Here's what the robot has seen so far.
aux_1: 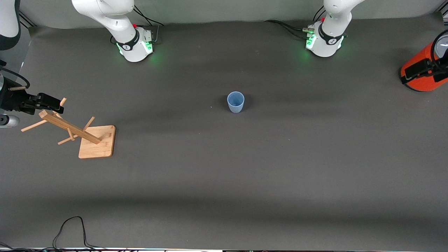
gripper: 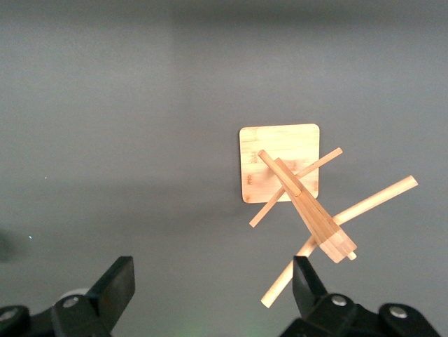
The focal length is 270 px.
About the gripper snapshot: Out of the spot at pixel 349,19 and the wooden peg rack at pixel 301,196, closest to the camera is the wooden peg rack at pixel 301,196.
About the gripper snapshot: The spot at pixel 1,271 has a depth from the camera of 63.5 centimetres.
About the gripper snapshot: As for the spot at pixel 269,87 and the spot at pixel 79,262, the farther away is the spot at pixel 79,262.
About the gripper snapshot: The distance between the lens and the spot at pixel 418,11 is 50.9 centimetres.
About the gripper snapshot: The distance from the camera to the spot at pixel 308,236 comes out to 61.0 centimetres.
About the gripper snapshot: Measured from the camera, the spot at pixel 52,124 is 56.1 centimetres away.
